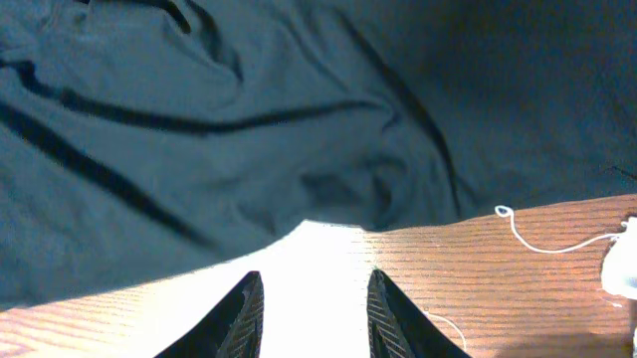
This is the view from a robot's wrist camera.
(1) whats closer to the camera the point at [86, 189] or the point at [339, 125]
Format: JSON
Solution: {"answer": "point at [339, 125]"}
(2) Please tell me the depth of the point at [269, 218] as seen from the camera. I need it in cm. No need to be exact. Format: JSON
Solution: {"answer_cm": 23}
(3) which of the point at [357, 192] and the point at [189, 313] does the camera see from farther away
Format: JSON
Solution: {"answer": "point at [189, 313]"}
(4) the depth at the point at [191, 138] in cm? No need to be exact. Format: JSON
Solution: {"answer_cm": 23}
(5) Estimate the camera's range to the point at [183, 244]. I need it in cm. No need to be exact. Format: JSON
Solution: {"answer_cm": 25}
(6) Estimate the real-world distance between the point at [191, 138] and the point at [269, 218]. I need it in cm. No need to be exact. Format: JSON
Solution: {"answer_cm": 8}
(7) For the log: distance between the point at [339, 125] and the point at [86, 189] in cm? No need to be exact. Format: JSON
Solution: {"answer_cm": 21}
